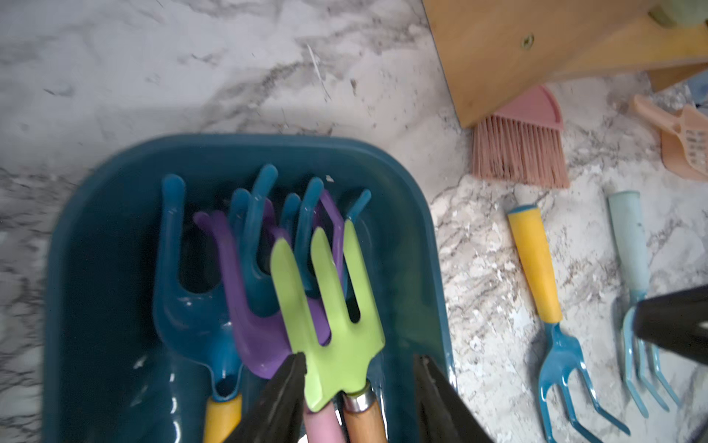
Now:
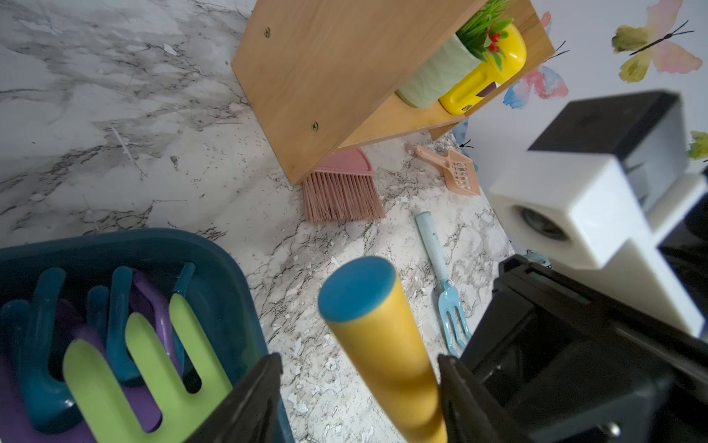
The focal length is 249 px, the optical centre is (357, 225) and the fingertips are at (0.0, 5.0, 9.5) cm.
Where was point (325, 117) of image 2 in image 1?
[550, 27]
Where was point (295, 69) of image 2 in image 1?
out of view
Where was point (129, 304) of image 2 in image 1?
[313, 220]
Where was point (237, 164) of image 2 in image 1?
[409, 95]
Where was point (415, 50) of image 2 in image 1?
out of view
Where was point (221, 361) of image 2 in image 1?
[376, 301]
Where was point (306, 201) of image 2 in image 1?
[476, 148]
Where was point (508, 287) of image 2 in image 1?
out of view
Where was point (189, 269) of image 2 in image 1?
[365, 196]
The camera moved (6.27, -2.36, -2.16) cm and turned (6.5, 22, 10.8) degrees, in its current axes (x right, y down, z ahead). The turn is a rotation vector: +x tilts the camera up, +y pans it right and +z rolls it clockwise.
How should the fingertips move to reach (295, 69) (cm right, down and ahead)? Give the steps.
In image 1: out of view, so can't triangulate
Depth ~ 23.4 cm
Right of the camera ~ -5.8 cm
Down from the camera ~ -13.8 cm
Offset = (right, down, depth) - fingertips = (-5.8, -13.8, 23.4) - (0.0, 5.0, 9.5) = (-5.8, -18.8, 13.9) cm
Between the fingers? no
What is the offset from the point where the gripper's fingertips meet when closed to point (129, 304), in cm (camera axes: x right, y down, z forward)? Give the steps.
In image 1: (313, 220)
Lens distortion: small
Corrected for the turn = (313, 220) rotated by (-6.5, -22, -10.8) degrees = (204, 270)
Shift in x = 204 - 129 = 75 px
Pixels from centre = 204 - 357 = -153 px
Depth = (focal length * move right - pixels from centre * move ahead) / shift = (249 * 6.27 - (-153) * (-2.16)) / 75 = (1561.23 - 330.48) / 75 = 1230.75 / 75 = 16.4 cm
Right of the camera ~ -15.1 cm
Down from the camera ~ 4.9 cm
Offset = (right, down, depth) - fingertips = (-15.1, 4.9, 16.4) - (0.0, 5.0, 9.5) = (-15.1, -0.1, 6.9) cm
Between the fingers? no
